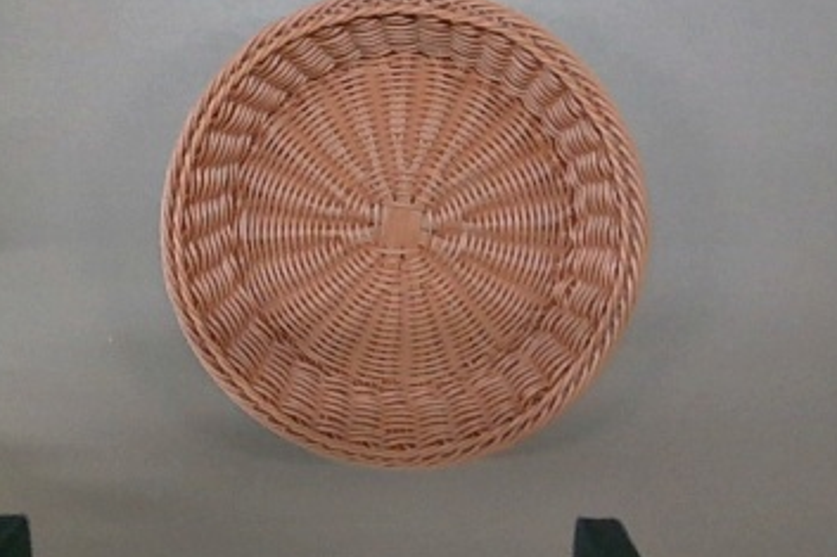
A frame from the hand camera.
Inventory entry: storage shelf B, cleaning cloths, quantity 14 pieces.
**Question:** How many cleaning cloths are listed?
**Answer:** The entry lists 14 pieces.

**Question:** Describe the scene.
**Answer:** A round, reddish-brown woven basket sits empty on a plain grey surface, seen from above. Its weave radiates from a small square at the centre out to a braided rim. Two dark gripper tips show at the bottom edge of the photo.

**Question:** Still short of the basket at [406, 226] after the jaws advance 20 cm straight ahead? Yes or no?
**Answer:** Yes.

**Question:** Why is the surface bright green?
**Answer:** The surface isn't bright green; it is a plain grey.

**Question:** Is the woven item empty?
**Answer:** Yes, there is nothing inside it.

